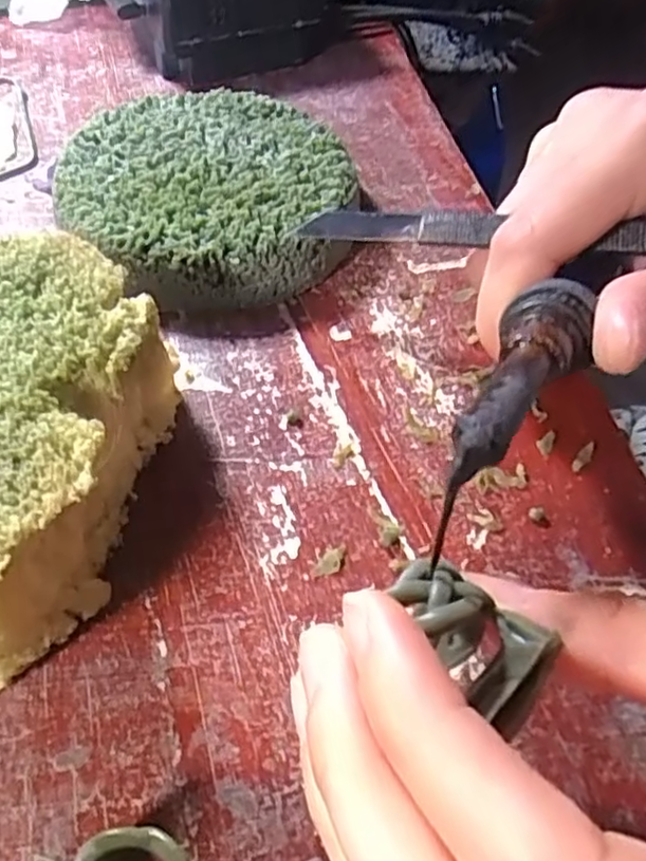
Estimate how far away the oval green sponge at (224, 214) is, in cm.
23.5
